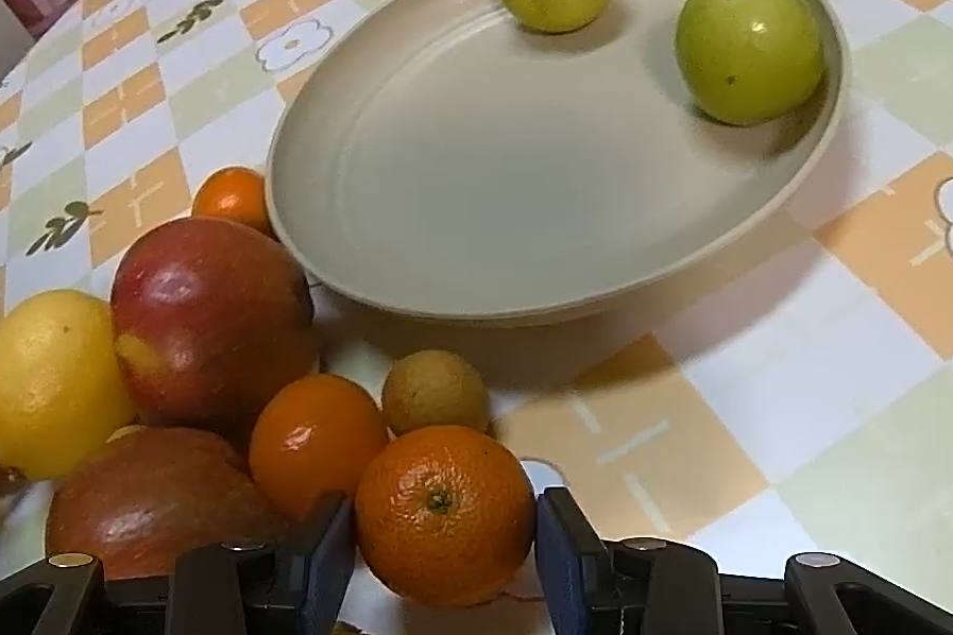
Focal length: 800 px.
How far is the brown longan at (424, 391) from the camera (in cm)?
19.8
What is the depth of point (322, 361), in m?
0.245
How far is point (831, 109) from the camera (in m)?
0.196
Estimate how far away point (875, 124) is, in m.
0.219
